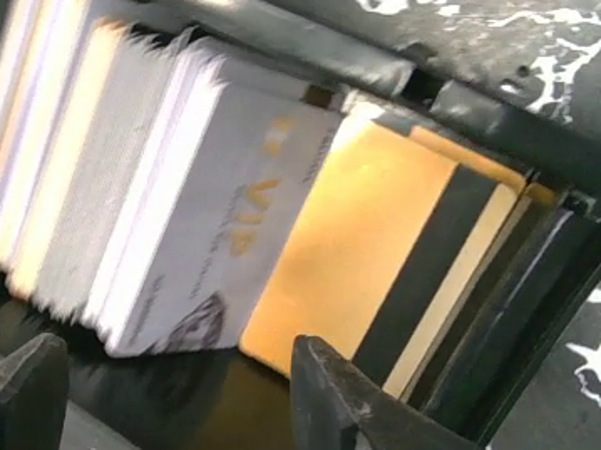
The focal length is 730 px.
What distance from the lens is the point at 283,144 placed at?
0.688ft

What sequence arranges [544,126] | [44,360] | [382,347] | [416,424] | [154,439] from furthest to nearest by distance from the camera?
[382,347], [154,439], [544,126], [44,360], [416,424]

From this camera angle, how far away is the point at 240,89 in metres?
0.187

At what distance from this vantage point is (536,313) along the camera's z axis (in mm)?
179

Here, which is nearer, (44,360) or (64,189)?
(44,360)

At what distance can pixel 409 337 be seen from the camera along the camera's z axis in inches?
9.03

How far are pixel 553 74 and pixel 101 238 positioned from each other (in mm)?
133

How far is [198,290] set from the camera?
216mm

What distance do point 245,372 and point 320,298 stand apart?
34 mm

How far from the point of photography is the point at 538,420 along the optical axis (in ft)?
0.750

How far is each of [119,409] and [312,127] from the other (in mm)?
96

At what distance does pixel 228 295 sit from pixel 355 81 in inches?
3.84

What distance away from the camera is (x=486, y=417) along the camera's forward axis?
187mm

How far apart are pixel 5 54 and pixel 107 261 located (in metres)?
0.063

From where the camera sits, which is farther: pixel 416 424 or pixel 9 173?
pixel 9 173

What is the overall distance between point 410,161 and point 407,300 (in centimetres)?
4.2

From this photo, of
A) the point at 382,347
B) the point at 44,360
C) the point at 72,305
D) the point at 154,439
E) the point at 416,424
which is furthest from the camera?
the point at 382,347

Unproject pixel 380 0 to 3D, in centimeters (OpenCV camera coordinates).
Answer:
(2.3, -6.5, 22.0)

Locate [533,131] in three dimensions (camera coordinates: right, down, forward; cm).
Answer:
(4.6, -1.9, 15.5)

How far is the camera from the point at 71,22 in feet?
0.612

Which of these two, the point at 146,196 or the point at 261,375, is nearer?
the point at 146,196

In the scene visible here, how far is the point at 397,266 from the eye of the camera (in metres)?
0.227

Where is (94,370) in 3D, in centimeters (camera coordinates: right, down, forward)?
(-5.8, 4.1, 19.7)
